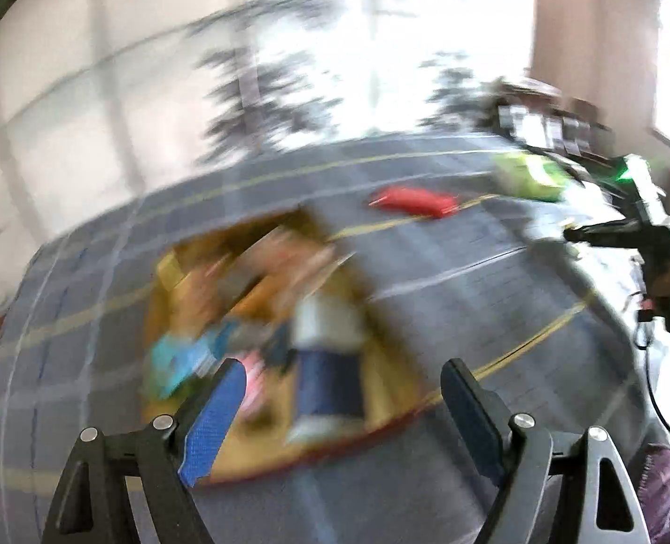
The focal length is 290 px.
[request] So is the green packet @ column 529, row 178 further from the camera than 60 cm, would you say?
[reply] no
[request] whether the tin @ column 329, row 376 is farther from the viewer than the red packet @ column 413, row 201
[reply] no
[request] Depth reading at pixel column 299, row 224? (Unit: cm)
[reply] 30.8 cm
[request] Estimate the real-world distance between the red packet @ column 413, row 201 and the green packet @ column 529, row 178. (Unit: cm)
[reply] 22.7 cm
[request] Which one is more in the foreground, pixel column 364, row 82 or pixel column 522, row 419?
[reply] pixel column 522, row 419
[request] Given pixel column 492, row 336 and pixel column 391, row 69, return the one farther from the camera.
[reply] pixel column 391, row 69
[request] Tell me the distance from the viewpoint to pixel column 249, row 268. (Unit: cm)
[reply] 26.2 cm
